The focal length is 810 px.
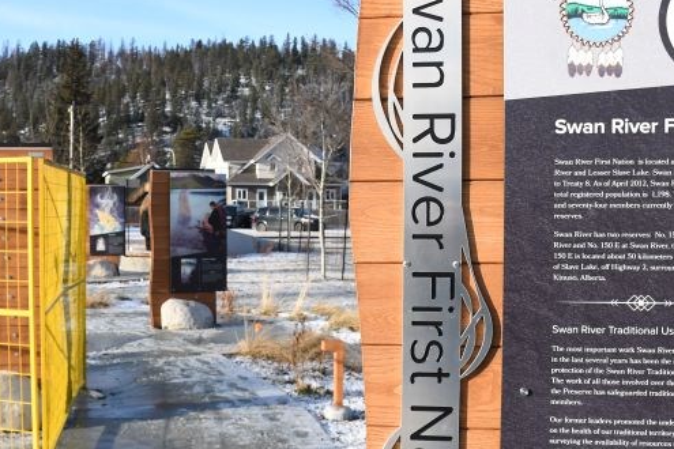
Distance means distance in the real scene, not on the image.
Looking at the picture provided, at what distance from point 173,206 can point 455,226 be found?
11.1 m

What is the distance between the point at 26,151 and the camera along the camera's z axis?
25.6ft

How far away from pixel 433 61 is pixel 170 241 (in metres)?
11.3

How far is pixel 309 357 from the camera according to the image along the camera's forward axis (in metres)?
10.2

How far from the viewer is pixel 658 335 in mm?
2159

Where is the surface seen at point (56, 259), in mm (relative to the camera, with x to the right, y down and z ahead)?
(-2287, 282, 6429)

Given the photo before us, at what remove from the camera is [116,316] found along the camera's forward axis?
14.0 metres

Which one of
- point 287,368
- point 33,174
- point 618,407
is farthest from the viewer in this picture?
point 287,368

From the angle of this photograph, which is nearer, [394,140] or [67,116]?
[394,140]

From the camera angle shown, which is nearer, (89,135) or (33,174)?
(33,174)

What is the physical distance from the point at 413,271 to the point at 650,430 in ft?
2.37

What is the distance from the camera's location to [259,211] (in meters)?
56.1

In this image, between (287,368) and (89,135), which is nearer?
(287,368)

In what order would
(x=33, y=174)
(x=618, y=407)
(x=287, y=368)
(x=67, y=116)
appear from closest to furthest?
(x=618, y=407) → (x=33, y=174) → (x=287, y=368) → (x=67, y=116)

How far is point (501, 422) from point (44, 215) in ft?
14.0

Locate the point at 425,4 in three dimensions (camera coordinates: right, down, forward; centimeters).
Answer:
(23, -58, 222)

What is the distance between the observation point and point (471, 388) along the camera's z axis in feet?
7.20

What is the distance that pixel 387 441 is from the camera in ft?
7.28

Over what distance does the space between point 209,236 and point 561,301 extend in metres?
11.4

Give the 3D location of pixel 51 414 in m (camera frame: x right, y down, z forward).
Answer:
(-2.17, 1.44, 5.93)

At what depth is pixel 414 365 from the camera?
7.22 feet

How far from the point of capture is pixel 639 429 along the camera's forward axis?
2166 millimetres

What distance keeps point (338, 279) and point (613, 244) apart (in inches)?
734
